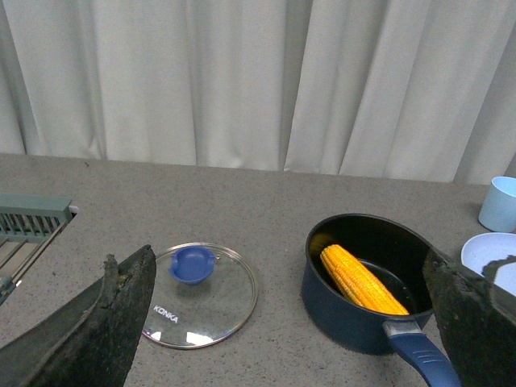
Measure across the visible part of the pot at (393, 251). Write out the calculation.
Real span ≈ 16.2 cm
Edges: (365, 352), (418, 235)
Apparent span = sqrt((418 - 365)^2 + (352 - 235)^2) = 128 px
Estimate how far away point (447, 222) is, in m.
0.60
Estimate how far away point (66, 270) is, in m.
0.46
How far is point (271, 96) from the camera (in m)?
0.63
